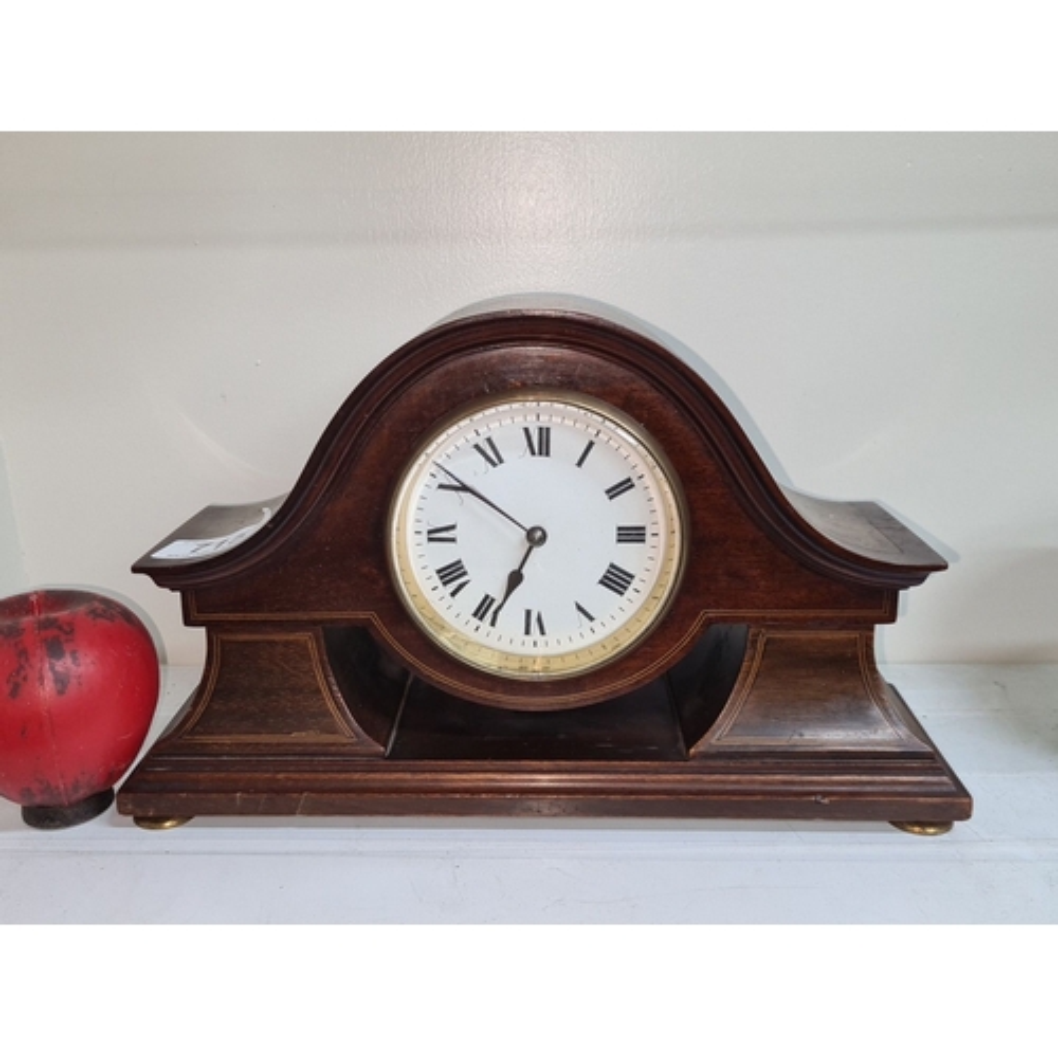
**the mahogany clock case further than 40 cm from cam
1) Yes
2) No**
1

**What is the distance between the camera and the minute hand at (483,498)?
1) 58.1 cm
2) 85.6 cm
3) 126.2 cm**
1

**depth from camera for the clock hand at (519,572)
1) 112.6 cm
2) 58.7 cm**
2

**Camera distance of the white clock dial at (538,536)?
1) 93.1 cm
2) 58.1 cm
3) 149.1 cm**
2

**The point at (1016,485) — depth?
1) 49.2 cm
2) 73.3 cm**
2

